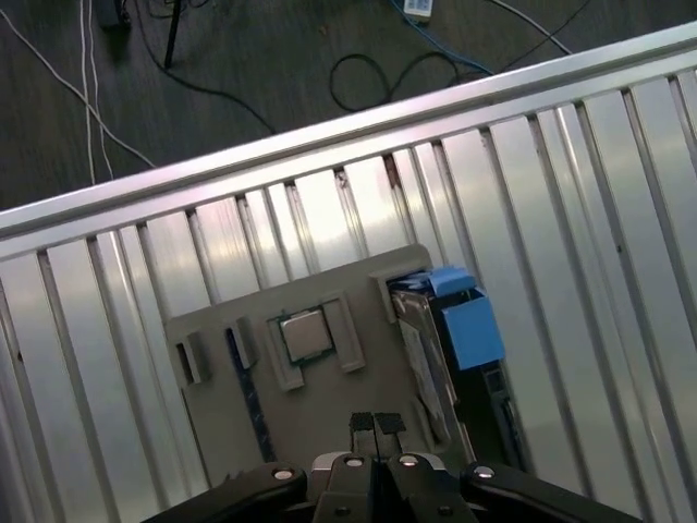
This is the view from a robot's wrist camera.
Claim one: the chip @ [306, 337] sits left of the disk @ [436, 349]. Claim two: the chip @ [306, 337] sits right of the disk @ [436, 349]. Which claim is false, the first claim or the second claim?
the second claim
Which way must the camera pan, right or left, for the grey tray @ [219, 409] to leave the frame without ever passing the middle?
right
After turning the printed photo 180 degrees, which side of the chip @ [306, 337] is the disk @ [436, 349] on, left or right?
left
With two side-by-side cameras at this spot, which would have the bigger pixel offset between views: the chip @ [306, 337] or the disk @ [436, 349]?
the disk
